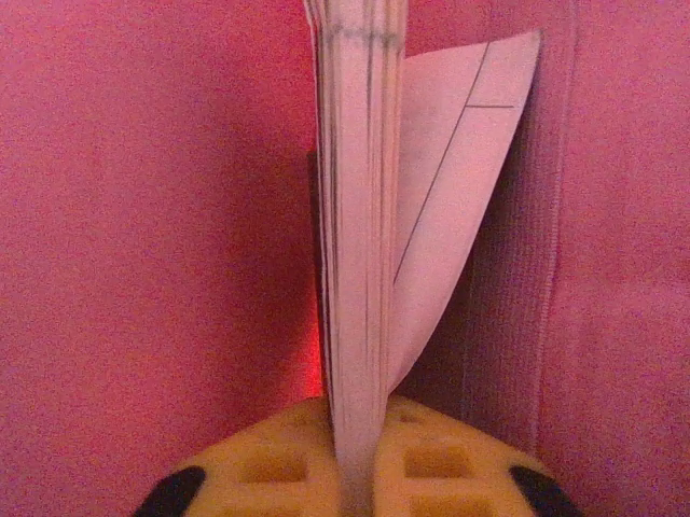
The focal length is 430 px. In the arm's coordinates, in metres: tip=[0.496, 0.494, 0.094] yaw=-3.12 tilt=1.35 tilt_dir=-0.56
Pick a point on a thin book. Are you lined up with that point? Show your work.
Thin book: pixel (361, 215)
Where the gripper would land, going straight down: (495, 407)
Offset right in the image ≈ 0.033 m (measured parallel to the ground, though from here the point appears left of the landing spot)
Offset up in the image ≈ 0.038 m
Image right, in the arm's axes = (cos(yaw), sin(yaw)) = (cos(-3.12), sin(-3.12)) = (-1.000, -0.022)
Image up, in the arm's axes = (-sin(yaw), cos(yaw)) = (0.022, -1.000)
Move = offset right * image right + offset up * image up = 0.033 * (-1.000, -0.022) + 0.038 * (0.022, -1.000) = (-0.032, -0.039) m
Goal = tip + move = (0.496, 0.494) + (-0.032, -0.039) = (0.464, 0.455) m
Length of the move = sqrt((-0.032)^2 + (-0.039)^2) = 0.050 m
Lined up (within 0.02 m)? 0.050 >= 0.02, so no
